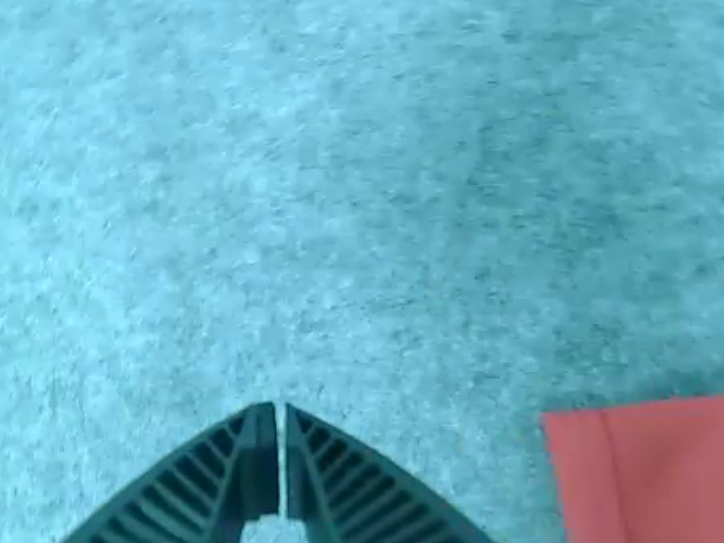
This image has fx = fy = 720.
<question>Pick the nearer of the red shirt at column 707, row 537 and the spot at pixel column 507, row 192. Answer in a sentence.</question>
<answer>The red shirt at column 707, row 537 is nearer the lens.</answer>
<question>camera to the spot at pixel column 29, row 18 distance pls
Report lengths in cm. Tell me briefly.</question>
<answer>Approximately 27.4 cm.</answer>
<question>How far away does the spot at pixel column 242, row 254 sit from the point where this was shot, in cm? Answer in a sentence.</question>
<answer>The spot at pixel column 242, row 254 sits about 25.5 cm away.</answer>
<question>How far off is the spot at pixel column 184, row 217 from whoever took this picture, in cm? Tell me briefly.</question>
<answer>Maybe 25.8 cm.</answer>
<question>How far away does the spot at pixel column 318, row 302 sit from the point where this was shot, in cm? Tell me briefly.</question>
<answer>Close to 25.0 cm.</answer>
